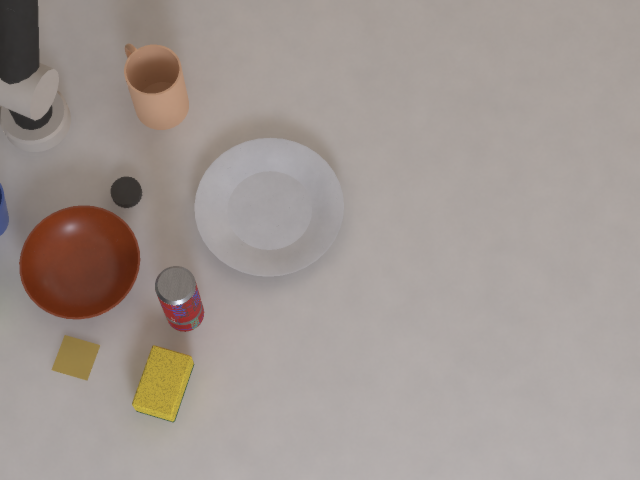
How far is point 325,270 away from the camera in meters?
1.699

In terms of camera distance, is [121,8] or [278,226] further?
[121,8]

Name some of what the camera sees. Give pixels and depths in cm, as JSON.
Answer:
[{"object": "plate", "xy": [269, 207], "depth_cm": 172.8}, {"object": "can", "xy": [179, 298], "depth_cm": 154.4}]

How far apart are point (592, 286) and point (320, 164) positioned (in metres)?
0.423

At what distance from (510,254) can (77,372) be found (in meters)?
0.627

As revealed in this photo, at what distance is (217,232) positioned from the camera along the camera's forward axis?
170.5 cm

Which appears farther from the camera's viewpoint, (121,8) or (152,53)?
(121,8)

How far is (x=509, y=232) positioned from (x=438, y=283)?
13.0 cm

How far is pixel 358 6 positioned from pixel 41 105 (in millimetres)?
512

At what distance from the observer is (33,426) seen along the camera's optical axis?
1.621 meters

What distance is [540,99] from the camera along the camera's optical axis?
1.794m

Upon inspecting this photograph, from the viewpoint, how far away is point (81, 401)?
1.633 m

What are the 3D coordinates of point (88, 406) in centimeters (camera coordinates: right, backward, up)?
(-31.4, -163.1, -22.6)

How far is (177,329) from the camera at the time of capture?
65.28 inches

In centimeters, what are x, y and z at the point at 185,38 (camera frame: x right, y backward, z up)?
(-20.4, -182.7, 30.6)

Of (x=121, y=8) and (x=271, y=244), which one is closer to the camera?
(x=271, y=244)

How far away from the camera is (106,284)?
1.686 m

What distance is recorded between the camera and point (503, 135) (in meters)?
1.773
